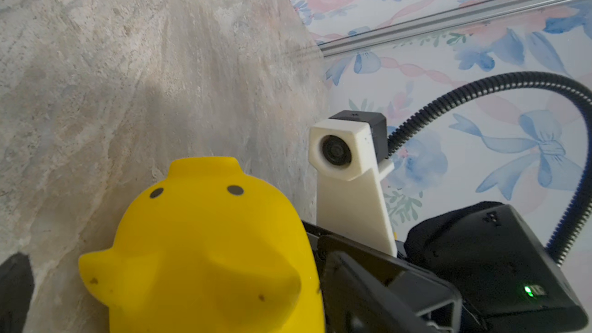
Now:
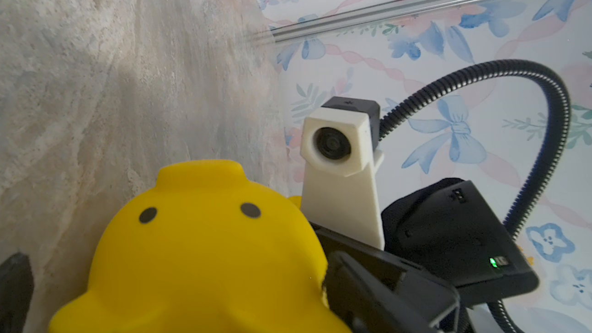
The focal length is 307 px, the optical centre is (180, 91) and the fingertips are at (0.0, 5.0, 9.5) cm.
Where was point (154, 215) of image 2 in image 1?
[161, 193]
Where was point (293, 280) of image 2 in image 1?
[264, 240]
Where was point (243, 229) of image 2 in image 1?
[227, 202]
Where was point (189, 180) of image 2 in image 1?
[192, 169]
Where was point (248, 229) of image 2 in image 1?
[232, 203]
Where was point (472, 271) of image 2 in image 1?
[506, 299]
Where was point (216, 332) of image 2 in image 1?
[198, 275]
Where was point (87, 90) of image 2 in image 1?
[117, 100]
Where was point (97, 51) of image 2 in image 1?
[127, 69]
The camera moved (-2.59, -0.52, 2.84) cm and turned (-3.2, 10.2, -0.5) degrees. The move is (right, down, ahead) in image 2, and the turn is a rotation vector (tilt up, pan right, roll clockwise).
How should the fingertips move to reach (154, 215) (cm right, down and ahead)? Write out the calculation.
Same point in image 1: (161, 193)
Lens distortion: small
Corrected for the turn = (161, 193) rotated by (3.2, -10.2, 0.5) degrees = (105, 176)
Shift in x = 105 - 154 = -49 px
Pixels from centre = 105 - 180 = -75 px
Depth = (focal length * move right - pixels from centre * move ahead) / shift = (307 * (-2.59) - (-75) * 2.84) / (-49) = (-795.13 - (-213)) / (-49) = -582.13 / (-49) = 11.9 cm
Right of the camera: about -1.0 cm
Down from the camera: about 4.5 cm
From the fingertips = (right, down, depth) - fingertips = (-1.0, 4.5, 11.9) - (0.0, 5.0, 9.5) = (-1.0, -0.5, 2.4) cm
Between the fingers? no
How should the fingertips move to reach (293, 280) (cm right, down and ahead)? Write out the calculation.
Same point in image 1: (264, 240)
Lens distortion: small
Corrected for the turn = (264, 240) rotated by (3.2, -10.2, 0.5) degrees = (205, 216)
Shift in x = 205 - 293 = -88 px
Pixels from centre = 205 - 180 = 25 px
Depth = (focal length * move right - pixels from centre * move ahead) / shift = (307 * (-2.59) - 25 * 2.84) / (-88) = (-795.13 - 71) / (-88) = -866.13 / (-88) = 9.8 cm
Right of the camera: about 3.6 cm
Down from the camera: about 5.7 cm
From the fingertips = (right, down, depth) - fingertips = (3.6, 5.7, 9.8) - (0.0, 5.0, 9.5) = (3.6, 0.7, 0.3) cm
Between the fingers? maybe
